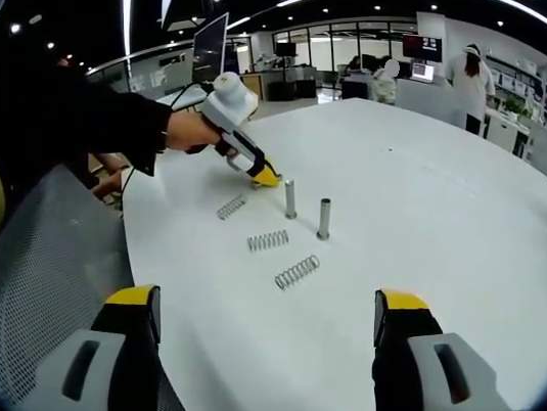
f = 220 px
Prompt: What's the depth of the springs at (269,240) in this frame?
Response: about 28.6 centimeters

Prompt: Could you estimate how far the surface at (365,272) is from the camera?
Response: about 22.9 centimeters

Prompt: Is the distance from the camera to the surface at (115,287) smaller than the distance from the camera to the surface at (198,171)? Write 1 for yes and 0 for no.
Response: 1

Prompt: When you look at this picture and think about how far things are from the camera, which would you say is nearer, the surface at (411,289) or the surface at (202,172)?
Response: the surface at (411,289)

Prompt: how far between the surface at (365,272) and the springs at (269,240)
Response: about 13.0 centimeters

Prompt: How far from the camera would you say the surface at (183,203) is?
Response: about 37.2 centimeters

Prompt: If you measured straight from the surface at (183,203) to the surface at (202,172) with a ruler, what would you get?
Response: about 11.9 centimeters

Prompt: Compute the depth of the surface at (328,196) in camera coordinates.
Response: about 35.1 centimeters

